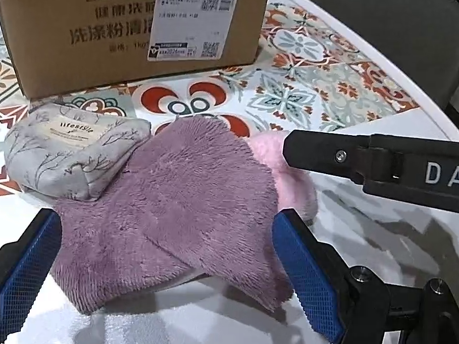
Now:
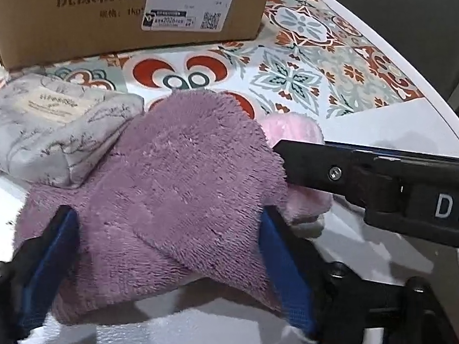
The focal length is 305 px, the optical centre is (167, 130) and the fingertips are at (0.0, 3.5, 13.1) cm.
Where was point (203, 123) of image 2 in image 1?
[196, 145]
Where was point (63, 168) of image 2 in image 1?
[83, 184]
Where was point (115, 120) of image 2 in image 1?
[126, 142]
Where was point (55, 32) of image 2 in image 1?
[70, 66]
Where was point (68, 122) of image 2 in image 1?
[85, 146]
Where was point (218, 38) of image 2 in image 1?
[218, 65]
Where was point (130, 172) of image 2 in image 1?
[140, 187]
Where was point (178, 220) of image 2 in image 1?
[178, 224]
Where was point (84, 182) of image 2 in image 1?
[101, 196]
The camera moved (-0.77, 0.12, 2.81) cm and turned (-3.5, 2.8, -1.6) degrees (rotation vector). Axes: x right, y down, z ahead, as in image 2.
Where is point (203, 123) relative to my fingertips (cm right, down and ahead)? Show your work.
In image 1: (196, 145)
Lens distortion: small
With the camera's turn undone = (196, 145) rotated by (3.5, -2.8, 1.6) degrees = (181, 127)
Parallax in x = 181 - 203 = -22 px
Pixels from centre = 181 - 167 = 14 px
Depth = (focal length * move right - pixels from centre * move ahead) / parallax = (305 * (-0.77) - 14 * 2.81) / (-22) = (-234.85 - 39.34) / (-22) = -274.19 / (-22) = 12.5 cm
Right of the camera = (x - centre x) * depth / focal length = (203 - 167) * 12.5 / 305 = 1.5 cm
Down from the camera = (y - centre y) * depth / focal length = (123 - 130) * 12.5 / 305 = -0.3 cm
From the fingertips = (right, down, depth) - fingertips = (1.5, -0.3, 12.5) - (0.0, 3.5, 13.1) = (1.5, -3.8, -0.6) cm
Between the fingers? no
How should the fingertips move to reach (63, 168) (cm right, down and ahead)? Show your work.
In image 1: (83, 184)
Lens distortion: small
With the camera's turn undone = (83, 184) rotated by (3.5, -2.8, 1.6) degrees = (66, 163)
Parallax in y = 163 - 168 = -5 px, too small to triangulate
Depth ≈ 13.2 cm
Right of the camera ≈ -4.7 cm
Down from the camera ≈ 1.7 cm
From the fingertips = (right, down, depth) - fingertips = (-4.7, 1.7, 13.2) - (0.0, 3.5, 13.1) = (-4.7, -1.8, 0.1) cm
Between the fingers? maybe
